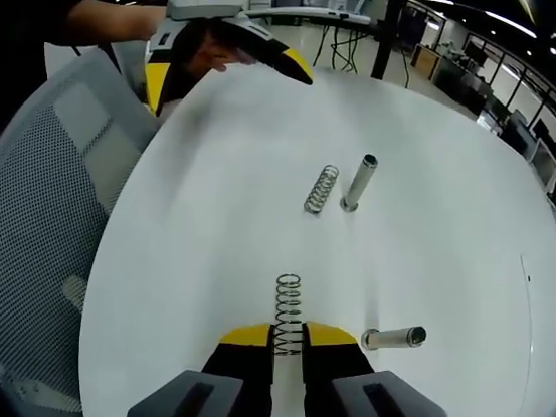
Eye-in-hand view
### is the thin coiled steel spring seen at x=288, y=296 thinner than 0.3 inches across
No

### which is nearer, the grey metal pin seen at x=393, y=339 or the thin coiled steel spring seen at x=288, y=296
The grey metal pin

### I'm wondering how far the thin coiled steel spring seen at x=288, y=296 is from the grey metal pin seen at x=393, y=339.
Approximately 3.1 inches

